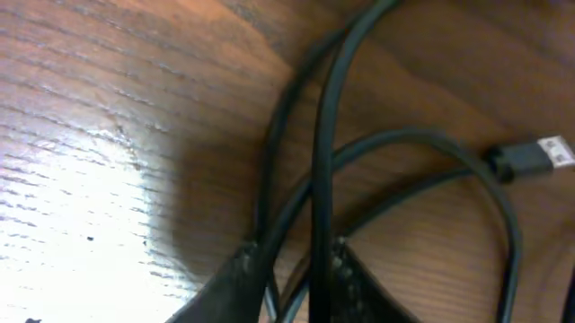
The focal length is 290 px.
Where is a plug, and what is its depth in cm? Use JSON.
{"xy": [530, 157], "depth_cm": 11.3}
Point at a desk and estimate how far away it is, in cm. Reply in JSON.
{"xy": [81, 197], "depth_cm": 8.2}
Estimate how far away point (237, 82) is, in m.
0.086
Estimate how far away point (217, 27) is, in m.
0.082
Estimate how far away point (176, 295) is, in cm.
9.5
